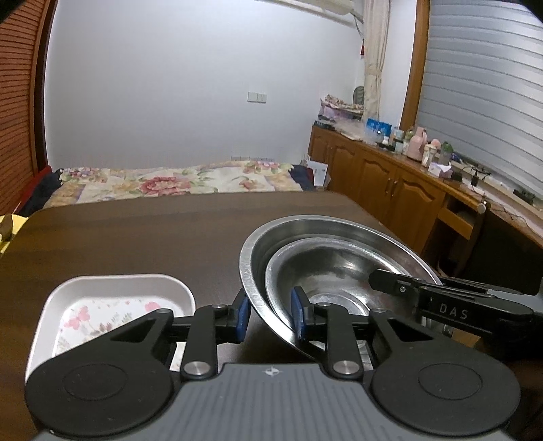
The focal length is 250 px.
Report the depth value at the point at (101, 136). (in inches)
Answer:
Roughly 65.2 inches.
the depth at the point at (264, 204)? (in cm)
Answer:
I'd say 46.8 centimetres.
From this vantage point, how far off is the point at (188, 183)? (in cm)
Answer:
It's roughly 121.2 centimetres from the lens.
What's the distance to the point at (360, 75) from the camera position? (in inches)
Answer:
Estimated at 82.1 inches.
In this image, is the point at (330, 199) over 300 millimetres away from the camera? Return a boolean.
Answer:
true
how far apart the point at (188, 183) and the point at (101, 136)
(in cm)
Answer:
Straight line: 126.1 centimetres.
